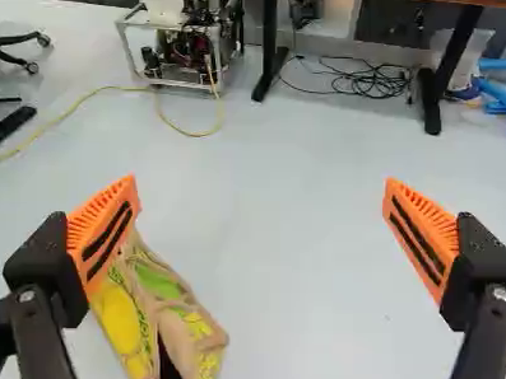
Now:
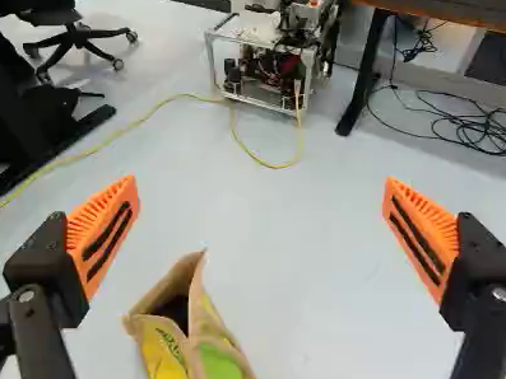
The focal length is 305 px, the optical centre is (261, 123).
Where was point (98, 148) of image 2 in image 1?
[22, 147]
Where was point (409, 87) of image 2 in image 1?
[313, 55]
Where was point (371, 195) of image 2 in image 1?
[284, 144]
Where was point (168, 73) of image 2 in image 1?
[88, 70]
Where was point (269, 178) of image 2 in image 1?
[196, 145]
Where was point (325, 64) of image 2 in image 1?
[237, 44]
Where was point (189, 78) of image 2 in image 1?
[108, 71]
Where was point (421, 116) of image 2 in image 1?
[323, 77]
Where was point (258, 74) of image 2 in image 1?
[174, 58]
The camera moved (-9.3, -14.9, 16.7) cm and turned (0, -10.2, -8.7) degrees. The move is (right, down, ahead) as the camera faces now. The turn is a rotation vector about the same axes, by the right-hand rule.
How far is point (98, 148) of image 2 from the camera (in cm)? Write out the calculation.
Same point in image 1: (22, 147)
Lens distortion: small
Without the rotation = (22, 147) rotated by (0, 10.2, 8.7) degrees = (99, 116)
Parallax in y = 116 − 148 = -32 px
Pixels from centre = 116 − 123 = -7 px
Depth = (focal length × move down − pixels from centre × move ahead) / parallax = (305 × (-14.9) − (-7) × 16.7) / (-32) = (-4544.5 − (-116.9)) / (-32) = -4427.6 / (-32) = 138.4 cm
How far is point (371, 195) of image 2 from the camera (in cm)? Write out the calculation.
Same point in image 1: (284, 144)
Lens distortion: small
Without the rotation = (284, 144) rotated by (0, 10.2, 8.7) degrees = (336, 152)
Parallax in y = 152 − 195 = -43 px
Pixels from centre = 152 − 123 = 29 px
Depth = (focal length × move down − pixels from centre × move ahead) / parallax = (305 × (-14.9) − 29 × 16.7) / (-43) = (-4544.5 − 484.3) / (-43) = -5028.8 / (-43) = 116.9 cm
